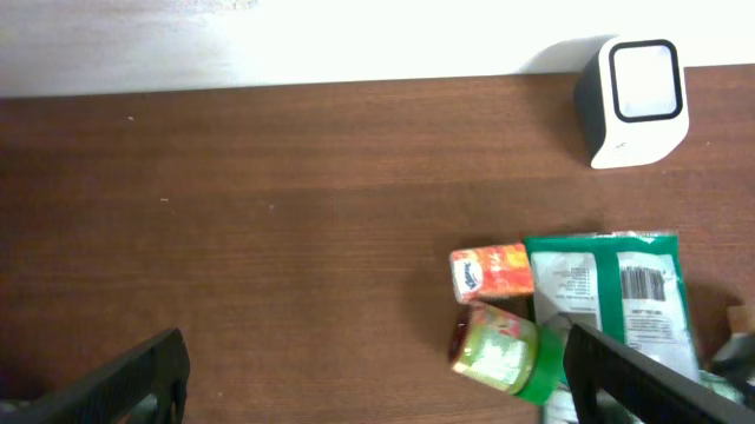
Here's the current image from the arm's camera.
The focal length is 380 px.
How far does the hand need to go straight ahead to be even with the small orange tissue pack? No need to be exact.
roughly 22cm
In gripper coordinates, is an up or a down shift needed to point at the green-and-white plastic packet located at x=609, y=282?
down
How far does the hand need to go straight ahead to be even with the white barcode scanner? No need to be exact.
roughly 34cm
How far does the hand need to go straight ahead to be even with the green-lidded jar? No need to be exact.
roughly 17cm
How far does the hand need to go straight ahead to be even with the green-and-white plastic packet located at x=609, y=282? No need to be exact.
roughly 23cm
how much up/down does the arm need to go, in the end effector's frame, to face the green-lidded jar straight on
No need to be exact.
17cm down
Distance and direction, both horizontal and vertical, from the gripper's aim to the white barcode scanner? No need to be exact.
26cm right and 1cm up
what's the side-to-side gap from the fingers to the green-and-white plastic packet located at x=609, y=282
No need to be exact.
22cm right
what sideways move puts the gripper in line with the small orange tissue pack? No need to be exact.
10cm right
